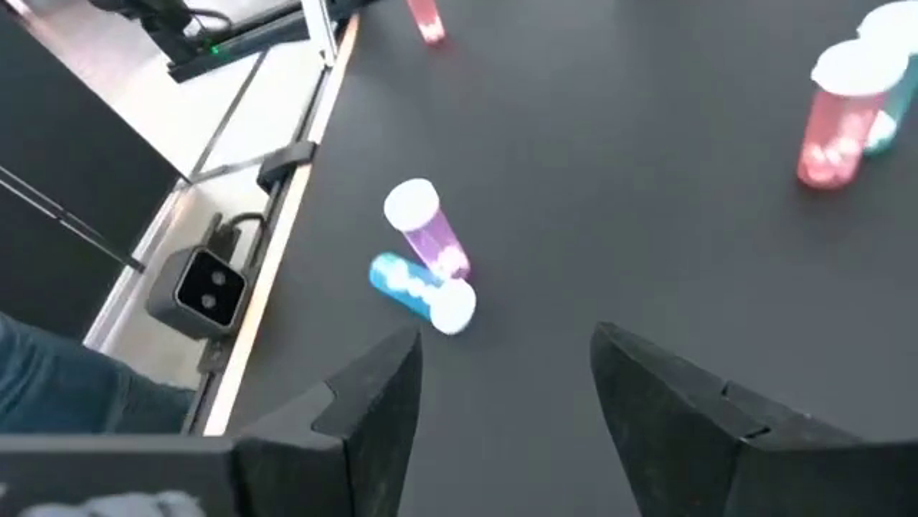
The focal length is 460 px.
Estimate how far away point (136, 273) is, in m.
2.02
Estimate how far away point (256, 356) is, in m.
0.29
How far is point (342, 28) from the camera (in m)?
0.56
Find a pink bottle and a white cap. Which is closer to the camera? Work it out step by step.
Pink bottle: at (858, 71), depth ≈ 17.5 cm
White cap: at (412, 200), depth ≈ 22.6 cm
Compare the depths: 17.5 < 22.6
Closer to the camera: pink bottle
